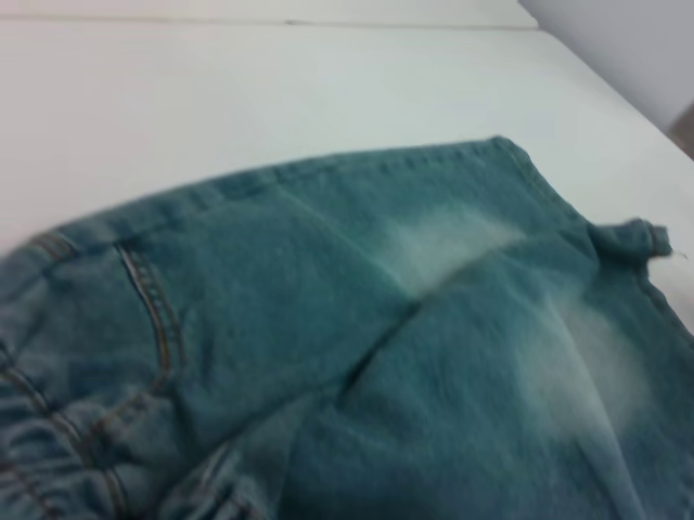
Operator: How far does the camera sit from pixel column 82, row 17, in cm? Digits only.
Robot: 41.0
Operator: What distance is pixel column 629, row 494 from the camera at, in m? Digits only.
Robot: 0.337
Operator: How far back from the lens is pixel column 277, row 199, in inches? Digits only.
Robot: 14.7
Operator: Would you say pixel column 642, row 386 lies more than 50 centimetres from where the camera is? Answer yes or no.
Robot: no
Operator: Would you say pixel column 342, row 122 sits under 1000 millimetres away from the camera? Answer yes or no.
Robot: yes
